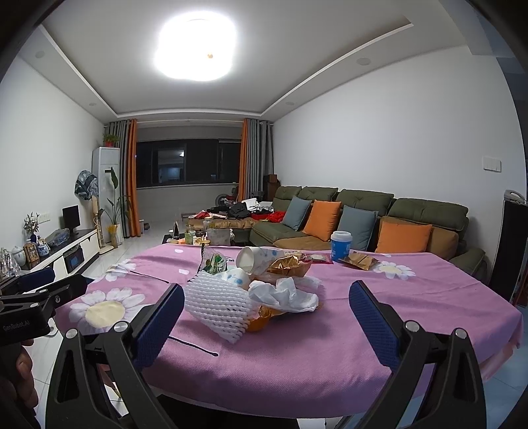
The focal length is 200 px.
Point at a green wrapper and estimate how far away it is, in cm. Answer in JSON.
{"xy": [214, 262], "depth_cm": 37.0}
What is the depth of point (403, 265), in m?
0.470
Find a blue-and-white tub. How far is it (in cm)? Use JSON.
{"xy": [340, 246], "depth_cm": 52.0}
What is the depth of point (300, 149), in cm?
322.0
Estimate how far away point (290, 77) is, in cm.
222.2
